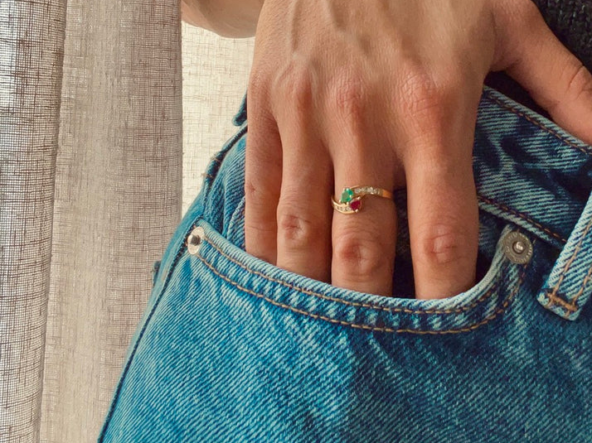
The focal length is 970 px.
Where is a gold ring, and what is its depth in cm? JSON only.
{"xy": [357, 198], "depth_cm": 29.9}
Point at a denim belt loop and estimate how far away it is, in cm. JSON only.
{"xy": [591, 239], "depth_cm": 29.9}
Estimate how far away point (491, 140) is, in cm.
31.0
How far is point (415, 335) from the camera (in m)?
0.28
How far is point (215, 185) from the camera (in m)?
0.34
